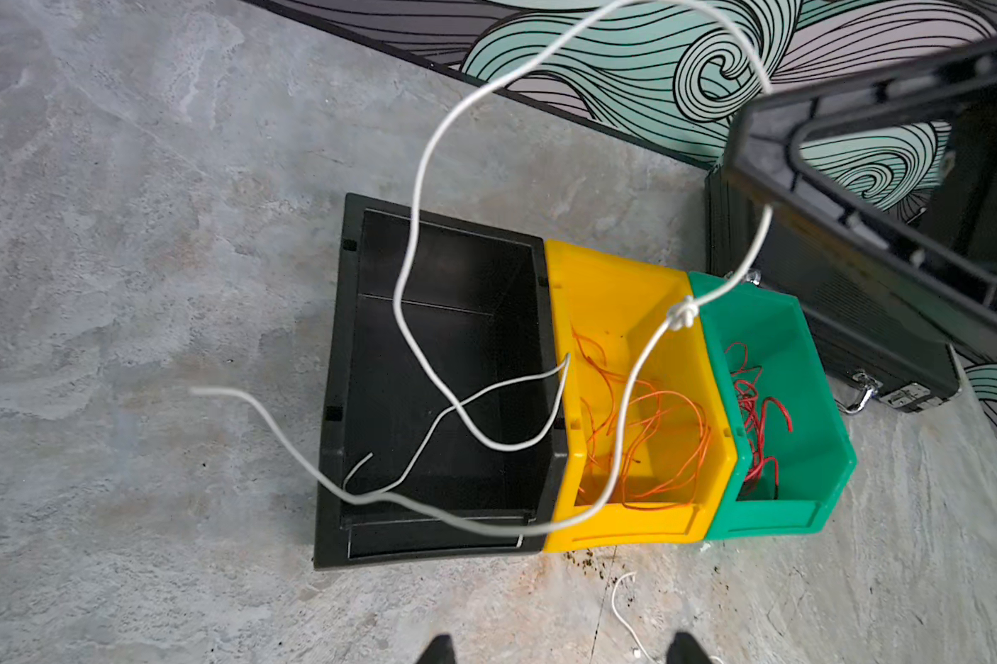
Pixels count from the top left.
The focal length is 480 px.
Prompt: Does hugging the right side of the frame give less or more clearance from the green bin @ (757, 318) than hugging the left side?
Response: less

Prompt: If this photo were cut into a left photo and a right photo, which one, right or left, would the green bin @ (757, 318) mostly be missing from?
Response: left

